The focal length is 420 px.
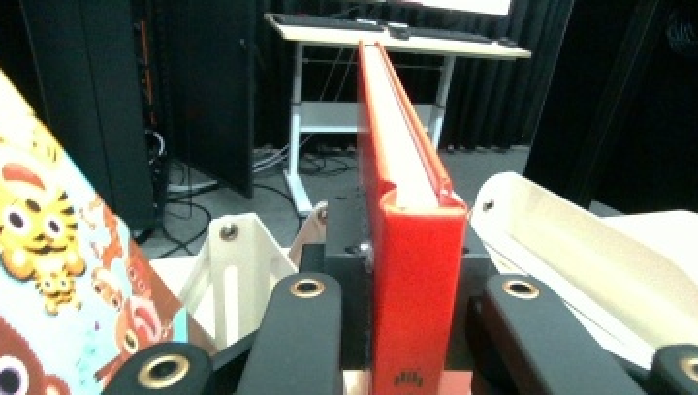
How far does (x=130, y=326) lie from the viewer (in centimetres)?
15.8

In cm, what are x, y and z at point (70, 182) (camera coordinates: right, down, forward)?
(-10.5, -0.6, 15.9)

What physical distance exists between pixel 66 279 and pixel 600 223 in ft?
0.767

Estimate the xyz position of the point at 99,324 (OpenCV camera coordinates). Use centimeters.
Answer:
(-8.4, 4.3, 14.2)

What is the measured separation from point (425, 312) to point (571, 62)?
1.727 meters

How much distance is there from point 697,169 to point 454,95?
138.0cm

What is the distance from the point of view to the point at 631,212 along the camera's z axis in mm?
1647

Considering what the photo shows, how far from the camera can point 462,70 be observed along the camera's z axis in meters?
2.509

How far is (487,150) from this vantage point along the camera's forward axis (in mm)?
2825

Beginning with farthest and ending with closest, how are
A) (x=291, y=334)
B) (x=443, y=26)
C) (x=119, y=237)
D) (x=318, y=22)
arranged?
(x=443, y=26), (x=318, y=22), (x=119, y=237), (x=291, y=334)

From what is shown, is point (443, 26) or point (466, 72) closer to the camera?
point (443, 26)

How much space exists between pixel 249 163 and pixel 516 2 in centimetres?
178.4

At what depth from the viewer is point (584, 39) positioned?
148.1 cm

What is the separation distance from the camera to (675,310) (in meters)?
0.183

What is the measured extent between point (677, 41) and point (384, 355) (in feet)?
6.155

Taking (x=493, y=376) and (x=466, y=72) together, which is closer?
(x=493, y=376)

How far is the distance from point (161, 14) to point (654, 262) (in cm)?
195.1

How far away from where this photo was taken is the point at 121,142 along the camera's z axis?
1.354 metres

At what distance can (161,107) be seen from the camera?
1897 millimetres

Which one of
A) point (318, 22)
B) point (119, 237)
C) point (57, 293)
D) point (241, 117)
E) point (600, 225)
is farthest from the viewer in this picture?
point (318, 22)

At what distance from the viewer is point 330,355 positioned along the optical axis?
0.057 meters

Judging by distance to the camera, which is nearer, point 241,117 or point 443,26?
point 241,117

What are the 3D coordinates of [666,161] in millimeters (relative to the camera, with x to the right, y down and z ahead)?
(1154, -130, 1512)
